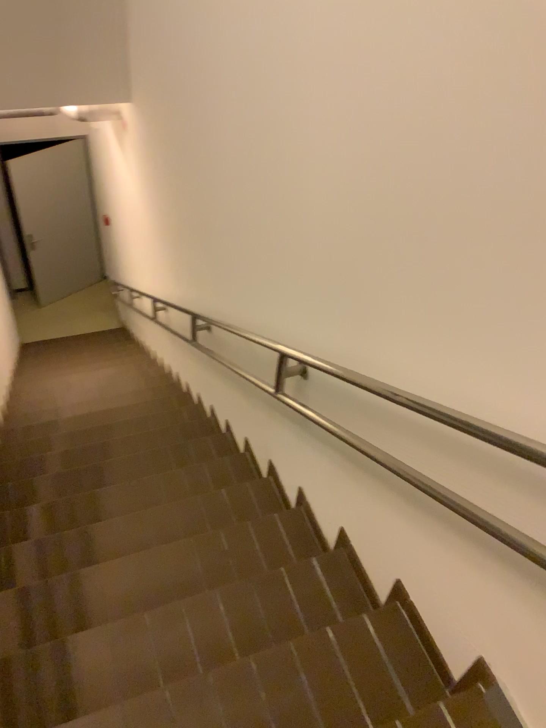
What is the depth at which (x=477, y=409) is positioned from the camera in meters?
1.14

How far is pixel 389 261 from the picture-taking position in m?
1.33

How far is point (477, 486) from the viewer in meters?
1.18

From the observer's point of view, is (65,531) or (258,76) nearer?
(258,76)

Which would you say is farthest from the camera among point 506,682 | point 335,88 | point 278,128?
point 278,128

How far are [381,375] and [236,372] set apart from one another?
123cm

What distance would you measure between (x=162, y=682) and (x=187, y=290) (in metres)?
2.12

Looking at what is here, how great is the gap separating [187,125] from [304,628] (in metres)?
2.07

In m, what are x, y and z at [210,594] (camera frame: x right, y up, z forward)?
(-0.18, -0.71, 1.81)

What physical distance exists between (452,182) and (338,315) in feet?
1.97

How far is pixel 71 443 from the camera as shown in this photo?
3332mm

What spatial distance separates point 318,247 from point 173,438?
1855 millimetres

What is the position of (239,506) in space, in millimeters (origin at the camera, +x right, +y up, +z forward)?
(-131, -595, 2395)

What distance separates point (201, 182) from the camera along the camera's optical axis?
262cm

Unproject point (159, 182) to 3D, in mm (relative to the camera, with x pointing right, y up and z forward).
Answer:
(-630, 975, 3377)

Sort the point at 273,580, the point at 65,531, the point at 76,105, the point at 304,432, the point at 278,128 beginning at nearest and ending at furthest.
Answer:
the point at 278,128
the point at 273,580
the point at 304,432
the point at 65,531
the point at 76,105

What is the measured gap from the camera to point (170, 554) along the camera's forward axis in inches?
82.4

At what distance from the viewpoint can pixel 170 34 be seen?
2.61 meters

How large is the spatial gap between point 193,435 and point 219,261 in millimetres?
1069

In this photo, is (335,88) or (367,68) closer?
(367,68)

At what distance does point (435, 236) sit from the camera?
1.16m

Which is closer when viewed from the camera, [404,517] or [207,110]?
[404,517]

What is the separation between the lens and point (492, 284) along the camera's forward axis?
3.40 ft
